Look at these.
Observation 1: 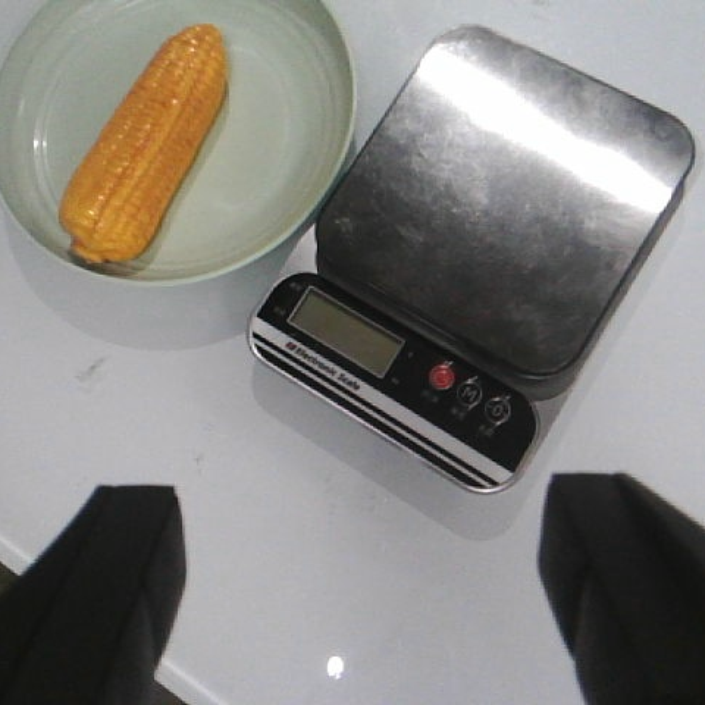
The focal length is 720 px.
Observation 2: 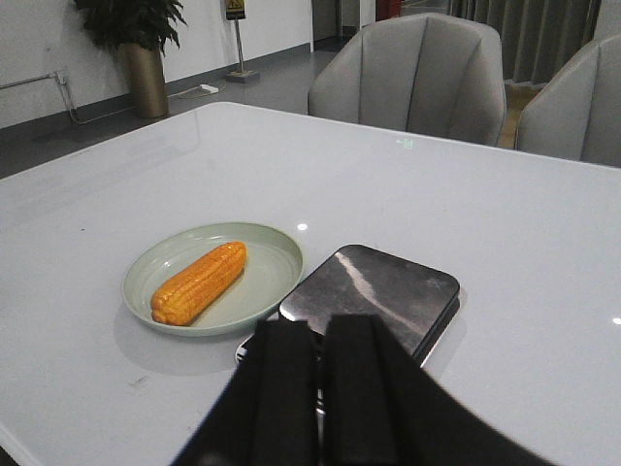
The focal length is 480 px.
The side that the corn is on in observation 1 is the left.
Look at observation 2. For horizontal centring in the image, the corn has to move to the right.
